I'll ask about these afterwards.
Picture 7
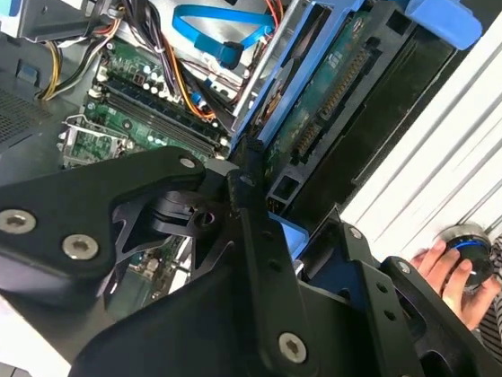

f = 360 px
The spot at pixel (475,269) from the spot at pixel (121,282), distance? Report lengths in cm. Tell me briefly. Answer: Roughly 43.6 cm in a straight line.
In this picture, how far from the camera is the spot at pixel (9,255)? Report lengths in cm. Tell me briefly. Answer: The depth is 6.2 cm.
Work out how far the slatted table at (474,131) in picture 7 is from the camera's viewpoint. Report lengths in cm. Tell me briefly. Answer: 40.3 cm.
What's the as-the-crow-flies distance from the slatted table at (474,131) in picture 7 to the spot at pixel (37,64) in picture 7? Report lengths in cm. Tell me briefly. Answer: Looks like 49.9 cm.
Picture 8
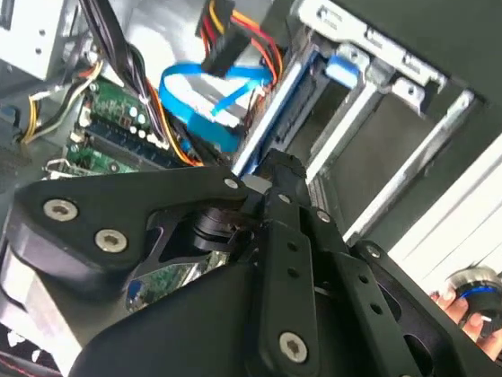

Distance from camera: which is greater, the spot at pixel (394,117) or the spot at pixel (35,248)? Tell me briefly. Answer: The spot at pixel (394,117) is deeper.
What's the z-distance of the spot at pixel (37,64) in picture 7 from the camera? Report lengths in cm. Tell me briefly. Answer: I'd estimate 39.3 cm.
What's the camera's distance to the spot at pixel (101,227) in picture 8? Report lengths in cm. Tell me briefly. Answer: That's 7.6 cm.
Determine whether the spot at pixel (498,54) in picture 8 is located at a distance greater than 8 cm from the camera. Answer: Yes
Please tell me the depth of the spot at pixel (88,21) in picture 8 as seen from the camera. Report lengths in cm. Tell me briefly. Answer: Its depth is about 22.3 cm.
